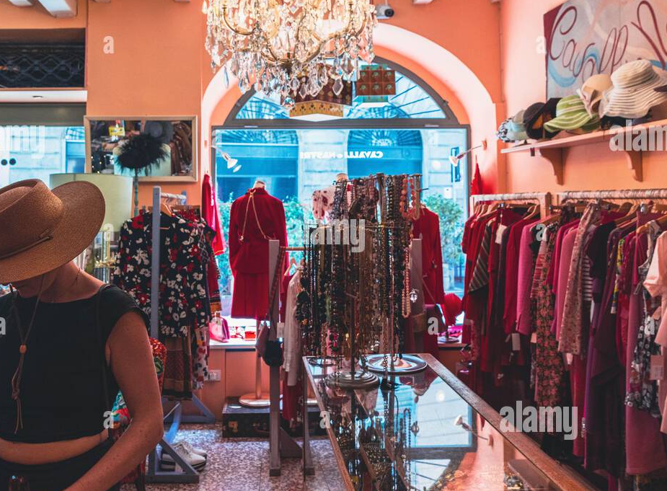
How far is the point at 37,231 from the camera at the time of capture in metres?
1.56

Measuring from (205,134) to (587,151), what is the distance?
3.07 metres

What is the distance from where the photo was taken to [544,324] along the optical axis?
11.8 feet

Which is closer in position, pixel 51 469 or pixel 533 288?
pixel 51 469

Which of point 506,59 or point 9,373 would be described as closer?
point 9,373

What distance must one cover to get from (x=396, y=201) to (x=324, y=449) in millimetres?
995

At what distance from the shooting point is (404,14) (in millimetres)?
5357

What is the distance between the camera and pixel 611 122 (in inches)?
138

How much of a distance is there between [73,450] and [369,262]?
141 centimetres

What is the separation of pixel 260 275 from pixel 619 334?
8.82ft

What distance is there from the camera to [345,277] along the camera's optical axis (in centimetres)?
276

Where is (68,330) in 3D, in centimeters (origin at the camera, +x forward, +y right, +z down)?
(152, -62, 20)

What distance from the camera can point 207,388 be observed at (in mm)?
5207

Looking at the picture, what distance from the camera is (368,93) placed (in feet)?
19.4

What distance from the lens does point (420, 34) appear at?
5365mm

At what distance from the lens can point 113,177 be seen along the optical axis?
4.02 metres

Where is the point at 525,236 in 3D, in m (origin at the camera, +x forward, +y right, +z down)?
(3.88, 1.13, -0.05)

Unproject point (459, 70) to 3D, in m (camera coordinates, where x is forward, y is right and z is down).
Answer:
(5.55, 1.05, -1.46)

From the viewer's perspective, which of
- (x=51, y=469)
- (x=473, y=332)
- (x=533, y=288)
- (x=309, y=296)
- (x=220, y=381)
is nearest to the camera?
(x=51, y=469)

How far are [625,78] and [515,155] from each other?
2.04m

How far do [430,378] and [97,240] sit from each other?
2.38 metres

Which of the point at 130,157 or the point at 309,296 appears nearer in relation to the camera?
the point at 309,296

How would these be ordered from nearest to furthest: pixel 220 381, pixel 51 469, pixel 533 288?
pixel 51 469, pixel 533 288, pixel 220 381
